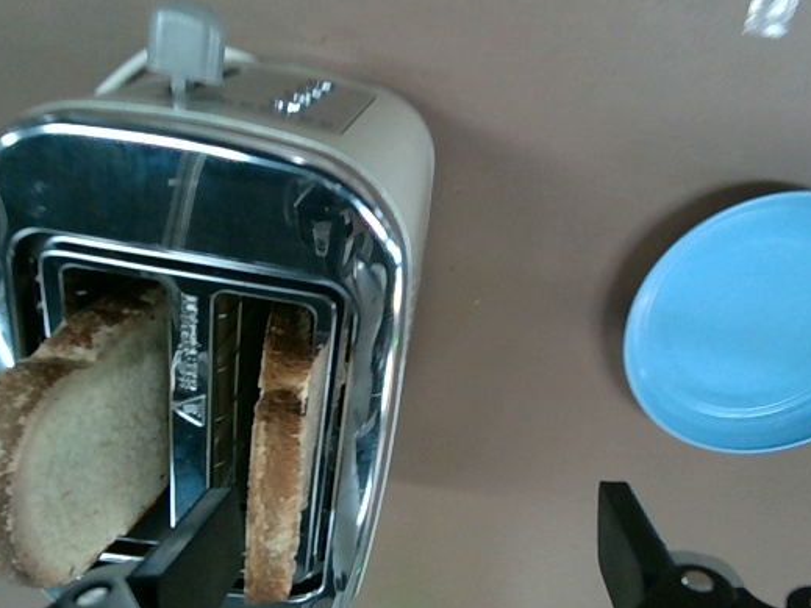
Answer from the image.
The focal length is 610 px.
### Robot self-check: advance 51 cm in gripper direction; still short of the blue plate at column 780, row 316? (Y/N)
N.

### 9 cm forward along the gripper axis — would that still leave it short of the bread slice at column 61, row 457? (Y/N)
N.

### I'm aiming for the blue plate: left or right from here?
Right.

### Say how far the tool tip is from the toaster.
Around 11.1 cm.

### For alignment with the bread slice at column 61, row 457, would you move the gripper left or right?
Left.

